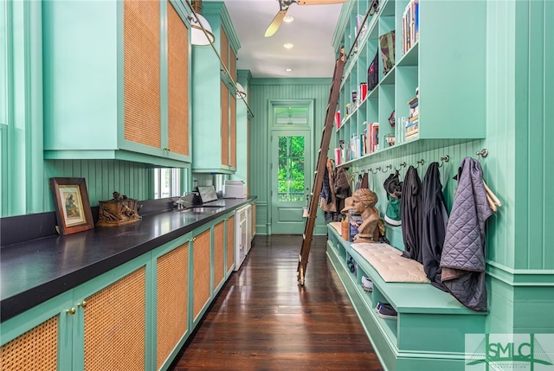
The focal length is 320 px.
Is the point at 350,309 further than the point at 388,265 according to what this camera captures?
Yes

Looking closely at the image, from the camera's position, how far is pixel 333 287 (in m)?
3.48

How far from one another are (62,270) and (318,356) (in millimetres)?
1676

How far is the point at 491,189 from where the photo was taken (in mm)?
1682

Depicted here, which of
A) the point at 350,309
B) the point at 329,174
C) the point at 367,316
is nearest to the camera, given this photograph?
the point at 367,316

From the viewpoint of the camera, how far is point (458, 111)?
177 centimetres

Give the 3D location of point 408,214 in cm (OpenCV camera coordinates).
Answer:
(96, 21, 235)

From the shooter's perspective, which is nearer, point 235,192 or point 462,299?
point 462,299

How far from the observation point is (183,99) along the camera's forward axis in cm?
278

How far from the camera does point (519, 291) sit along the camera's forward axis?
1.55 m

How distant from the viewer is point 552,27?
153 centimetres

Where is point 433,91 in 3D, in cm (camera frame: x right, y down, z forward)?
(88, -53, 181)

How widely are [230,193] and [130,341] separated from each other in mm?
4045

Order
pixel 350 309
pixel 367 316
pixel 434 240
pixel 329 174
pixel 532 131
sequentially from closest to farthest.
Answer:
pixel 532 131 → pixel 434 240 → pixel 367 316 → pixel 350 309 → pixel 329 174

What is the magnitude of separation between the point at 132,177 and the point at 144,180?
216 mm

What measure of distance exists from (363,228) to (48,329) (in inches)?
106

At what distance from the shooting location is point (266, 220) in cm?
720

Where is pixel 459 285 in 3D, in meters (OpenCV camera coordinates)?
(0.96, 0.53, 1.70)

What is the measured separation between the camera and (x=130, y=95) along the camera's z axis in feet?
5.97

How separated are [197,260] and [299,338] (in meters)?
0.94

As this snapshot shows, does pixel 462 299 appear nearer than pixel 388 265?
Yes

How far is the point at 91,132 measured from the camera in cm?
167

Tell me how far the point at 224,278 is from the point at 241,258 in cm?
102
